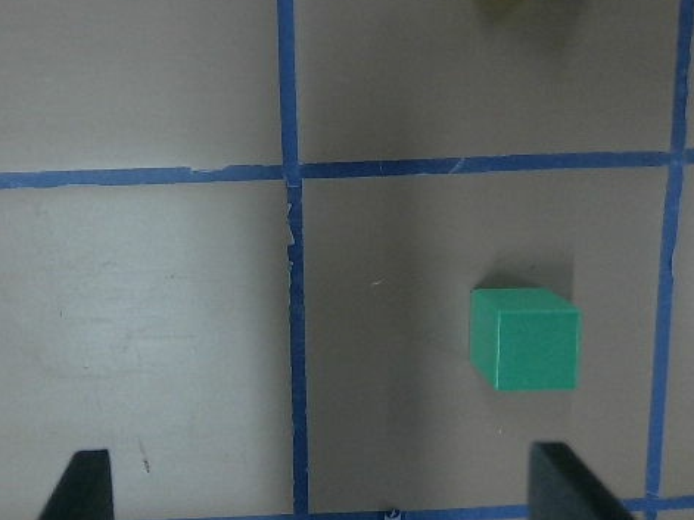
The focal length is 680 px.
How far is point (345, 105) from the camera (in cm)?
42.2
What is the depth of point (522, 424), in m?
0.457
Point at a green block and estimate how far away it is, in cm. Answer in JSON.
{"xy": [525, 327], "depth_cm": 39.6}
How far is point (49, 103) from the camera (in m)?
0.420
